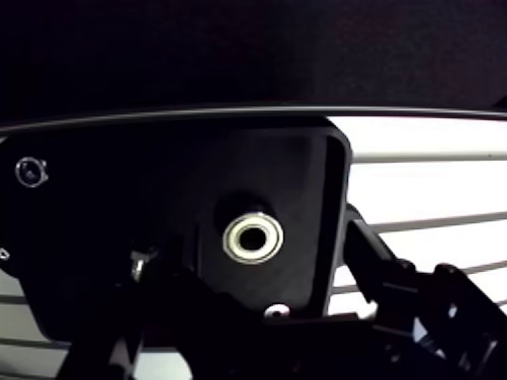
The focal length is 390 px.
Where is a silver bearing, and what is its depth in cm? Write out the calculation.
Pixel: (252, 233)
Edges: (223, 238), (282, 238)
Size in the image = 282 - 223 = 59 px
Actual size ≈ 3.4 cm
Distance from the camera = focal length × actual size / size in the image = 390 × 3.4 / 59 = 22.5 cm
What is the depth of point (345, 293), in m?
0.260
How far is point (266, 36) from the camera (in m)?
0.183
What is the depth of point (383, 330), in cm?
8.9
